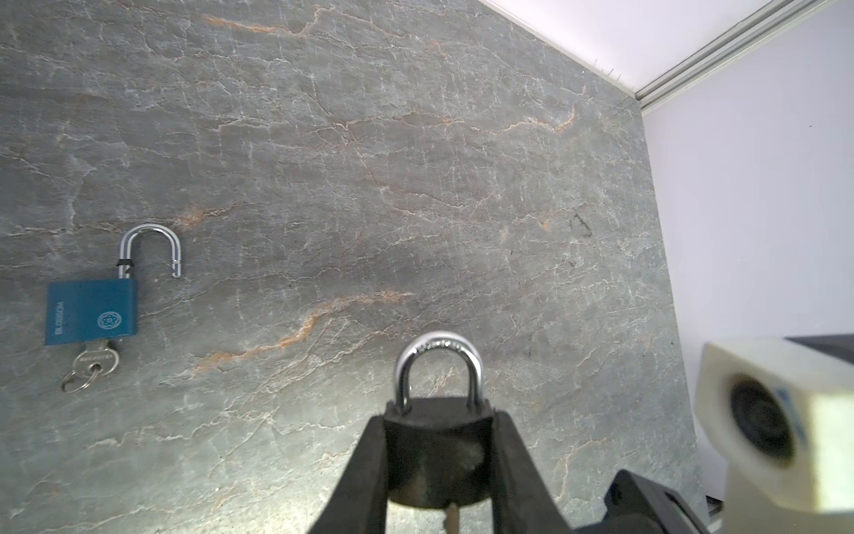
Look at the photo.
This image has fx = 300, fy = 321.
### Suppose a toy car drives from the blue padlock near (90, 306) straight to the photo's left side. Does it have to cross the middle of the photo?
no

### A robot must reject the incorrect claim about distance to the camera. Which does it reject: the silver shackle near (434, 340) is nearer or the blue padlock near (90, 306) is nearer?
the blue padlock is nearer

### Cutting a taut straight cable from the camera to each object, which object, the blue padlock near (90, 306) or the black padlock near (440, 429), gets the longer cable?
the blue padlock

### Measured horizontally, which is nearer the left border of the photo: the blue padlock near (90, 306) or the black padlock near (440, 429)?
the blue padlock

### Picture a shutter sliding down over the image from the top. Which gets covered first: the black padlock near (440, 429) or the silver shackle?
the silver shackle

